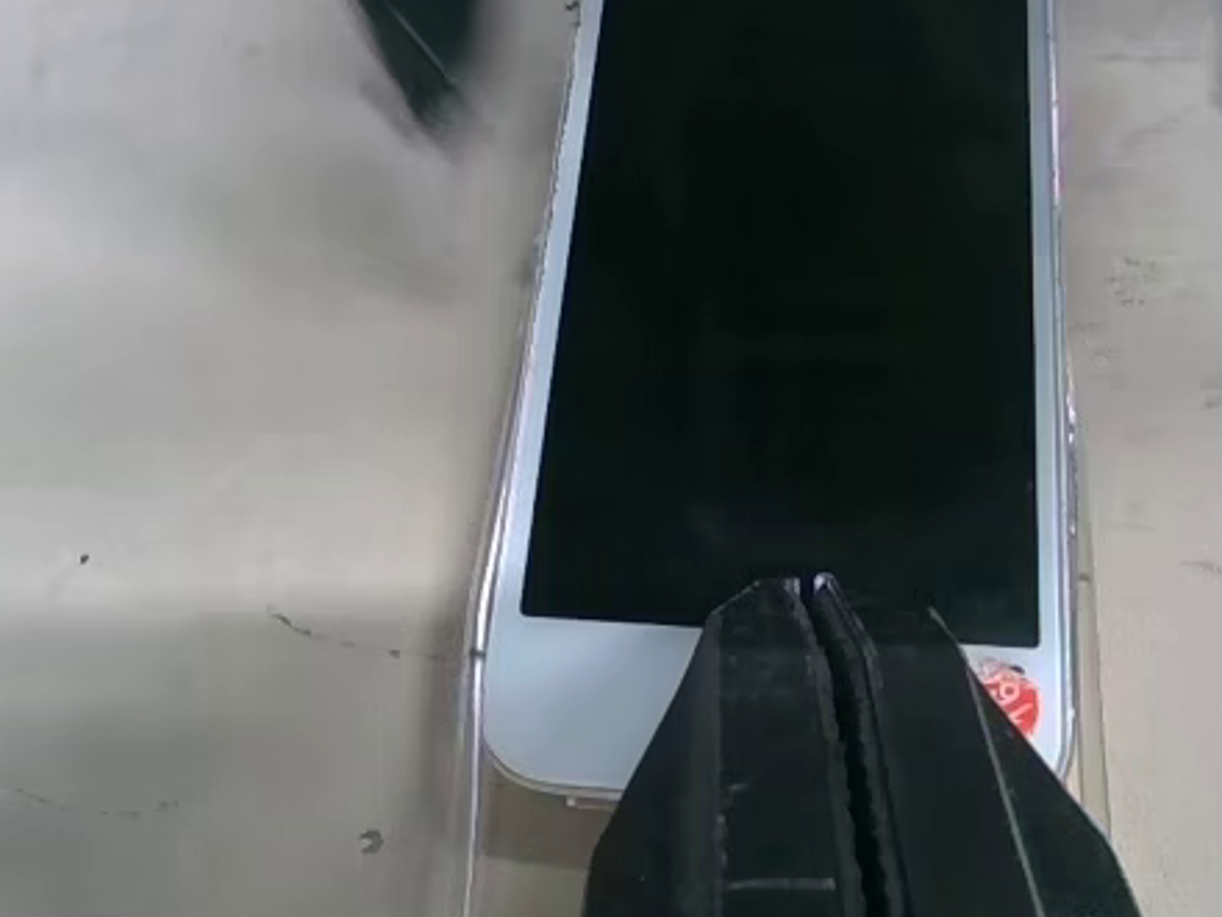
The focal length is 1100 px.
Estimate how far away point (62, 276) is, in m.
0.129
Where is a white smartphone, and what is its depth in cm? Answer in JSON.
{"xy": [731, 384], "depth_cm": 11.2}
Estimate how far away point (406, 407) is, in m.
0.121
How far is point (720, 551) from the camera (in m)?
0.106
